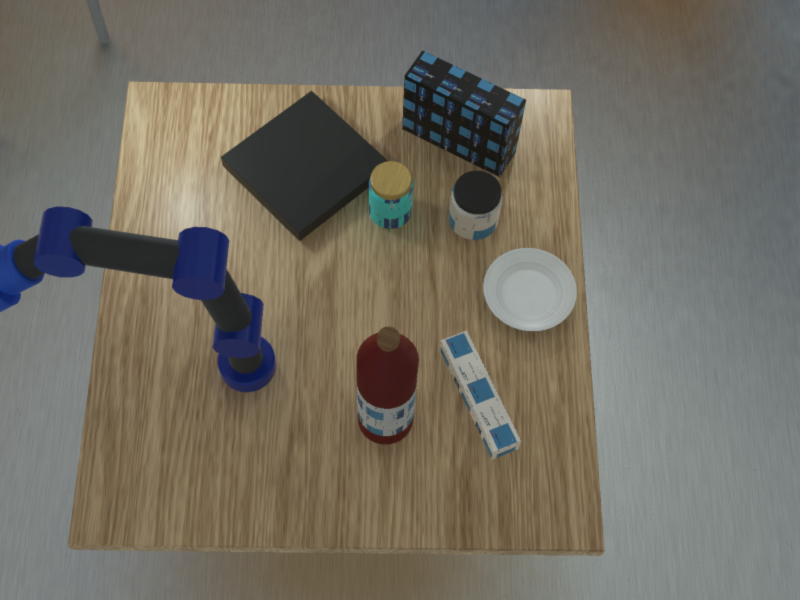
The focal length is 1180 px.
(1) depth check: pixel (783, 130) beyond the plate at (530, 289)?
Solution: yes
(2) Depth to the box at (304, 164), please. A rough figure will do.
Solution: about 2.0 m
(3) Need depth of pixel (341, 125) from the camera. A rough figure will do.
Solution: about 2.1 m
